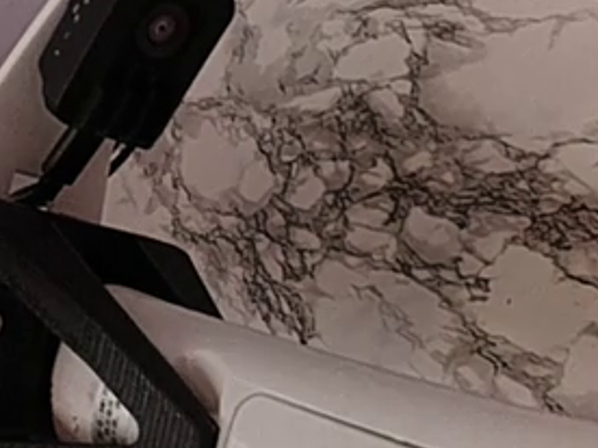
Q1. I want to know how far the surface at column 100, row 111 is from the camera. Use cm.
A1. That's 18.5 cm.

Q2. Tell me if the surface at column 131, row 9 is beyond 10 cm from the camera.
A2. yes

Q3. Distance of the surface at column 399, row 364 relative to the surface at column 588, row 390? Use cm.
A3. I'd say 8.6 cm.

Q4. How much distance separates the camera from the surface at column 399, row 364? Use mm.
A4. Maybe 320 mm.

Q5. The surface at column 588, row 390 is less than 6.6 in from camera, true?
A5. no

